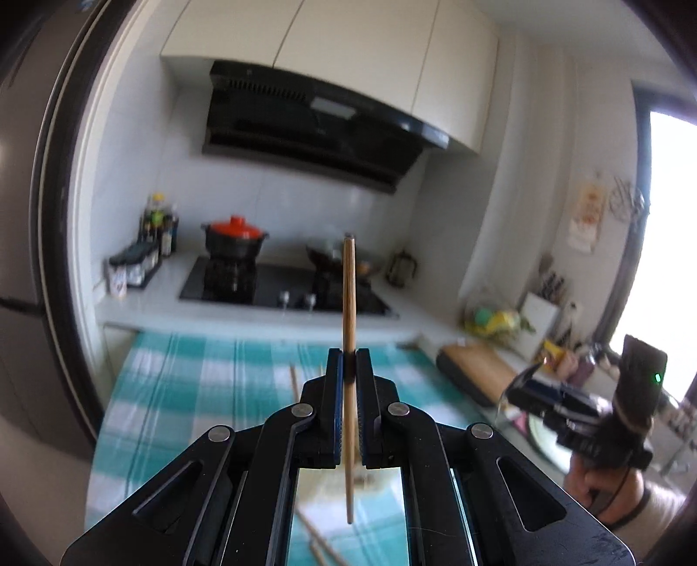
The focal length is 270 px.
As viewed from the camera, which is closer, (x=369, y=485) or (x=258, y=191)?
(x=369, y=485)

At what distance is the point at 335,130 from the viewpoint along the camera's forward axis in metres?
0.919

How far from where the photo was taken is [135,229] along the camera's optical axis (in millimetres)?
748

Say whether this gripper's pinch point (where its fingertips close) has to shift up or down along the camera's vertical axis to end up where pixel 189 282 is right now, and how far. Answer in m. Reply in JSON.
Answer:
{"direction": "up", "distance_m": 0.053}

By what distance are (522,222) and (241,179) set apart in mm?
1225

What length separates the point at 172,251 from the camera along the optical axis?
38.40 inches

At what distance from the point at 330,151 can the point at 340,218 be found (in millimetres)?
355

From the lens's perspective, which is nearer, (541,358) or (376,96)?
(376,96)

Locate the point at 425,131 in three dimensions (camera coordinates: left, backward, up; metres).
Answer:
(-0.297, -0.854, 0.587)

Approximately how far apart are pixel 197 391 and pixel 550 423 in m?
0.585

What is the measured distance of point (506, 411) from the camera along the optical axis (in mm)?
545

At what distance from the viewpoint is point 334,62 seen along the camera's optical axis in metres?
0.637

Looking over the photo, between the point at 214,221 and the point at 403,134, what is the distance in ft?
2.854

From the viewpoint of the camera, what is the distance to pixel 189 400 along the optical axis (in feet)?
1.452

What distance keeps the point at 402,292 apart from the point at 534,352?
69.2 cm

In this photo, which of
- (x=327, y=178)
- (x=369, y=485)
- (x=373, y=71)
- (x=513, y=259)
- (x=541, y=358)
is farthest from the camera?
(x=327, y=178)

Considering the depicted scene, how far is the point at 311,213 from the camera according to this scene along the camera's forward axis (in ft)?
3.966

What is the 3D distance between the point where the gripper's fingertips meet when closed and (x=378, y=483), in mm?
332

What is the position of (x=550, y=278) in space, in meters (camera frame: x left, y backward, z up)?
(-0.809, -0.844, 0.040)

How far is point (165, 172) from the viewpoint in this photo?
2.889ft

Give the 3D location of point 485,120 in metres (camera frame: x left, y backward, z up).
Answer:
(-0.615, -0.901, 0.740)

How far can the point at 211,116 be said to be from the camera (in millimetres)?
742

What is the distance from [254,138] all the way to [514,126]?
1075 millimetres

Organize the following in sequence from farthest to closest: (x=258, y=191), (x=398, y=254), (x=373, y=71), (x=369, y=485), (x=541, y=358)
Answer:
(x=398, y=254) → (x=258, y=191) → (x=541, y=358) → (x=373, y=71) → (x=369, y=485)

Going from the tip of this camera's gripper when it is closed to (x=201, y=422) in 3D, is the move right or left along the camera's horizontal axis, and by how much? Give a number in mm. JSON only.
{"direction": "left", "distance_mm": 272}

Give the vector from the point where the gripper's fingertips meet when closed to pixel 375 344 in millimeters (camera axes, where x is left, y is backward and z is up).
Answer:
(-93, -726, -147)

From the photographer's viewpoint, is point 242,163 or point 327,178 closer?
point 242,163
